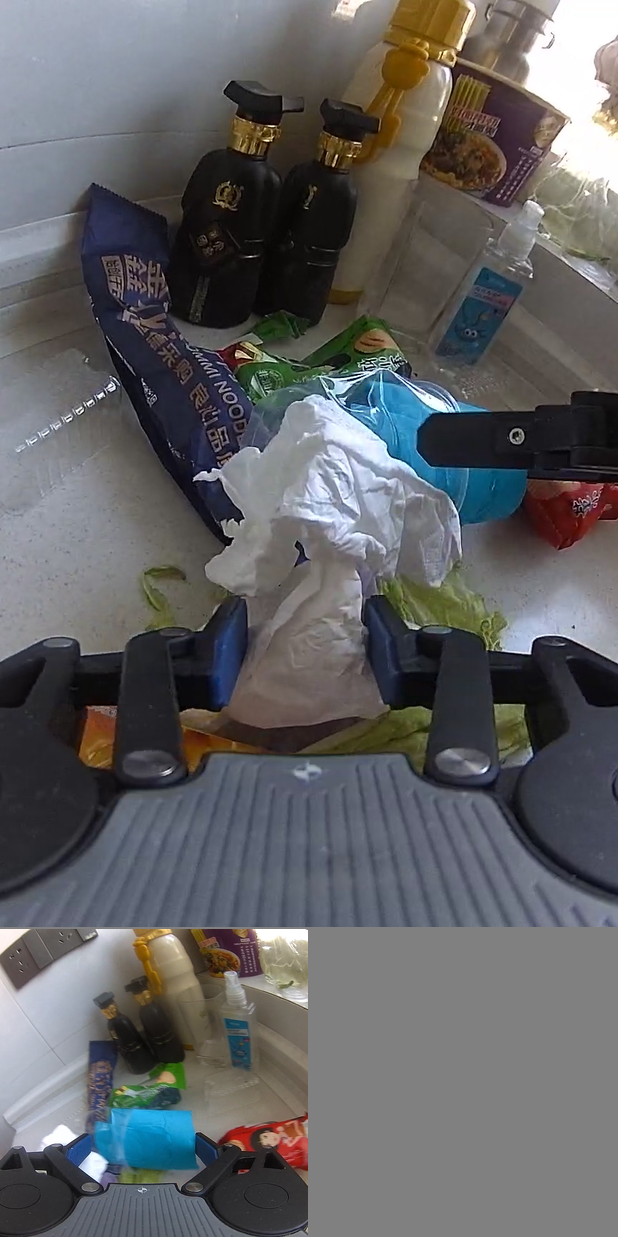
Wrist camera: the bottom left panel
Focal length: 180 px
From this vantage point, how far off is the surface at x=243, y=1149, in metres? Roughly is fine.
Roughly 0.12 metres.
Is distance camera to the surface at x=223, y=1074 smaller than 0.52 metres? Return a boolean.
True
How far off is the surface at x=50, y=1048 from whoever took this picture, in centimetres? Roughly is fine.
Roughly 31 centimetres.
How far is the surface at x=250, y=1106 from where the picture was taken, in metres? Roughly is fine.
Roughly 0.19 metres.
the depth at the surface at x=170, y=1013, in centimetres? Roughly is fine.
Roughly 26 centimetres.
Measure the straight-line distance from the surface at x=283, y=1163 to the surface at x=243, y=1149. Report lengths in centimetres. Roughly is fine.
Roughly 6 centimetres.
